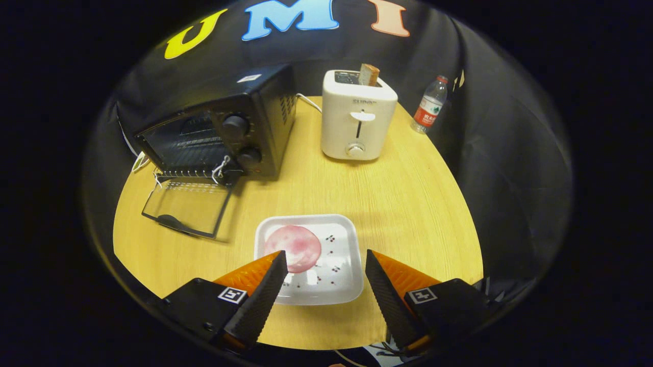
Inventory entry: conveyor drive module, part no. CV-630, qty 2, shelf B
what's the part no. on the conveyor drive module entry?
The part number is CV-630.

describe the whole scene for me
A fisheye view looks down on a light wood table with a black toaster oven, its door open, on the left and a white toaster at the back. A white dish holding a round pink slice sits at the front between two gripper fingers with orange parts, and a bottle with a red label stands at the back right. Dark fabric hangs behind the table with colored letters on it.

is the white tray seen at (343, 285) closer than 10 cm to the camera
no

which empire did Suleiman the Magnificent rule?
Suleiman the Magnificent ruled the Ottoman Empire.

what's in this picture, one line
A gripper's view of a wood tabletop with a toaster oven, a white toaster, a bottle and a white dish with a pink slice in it.

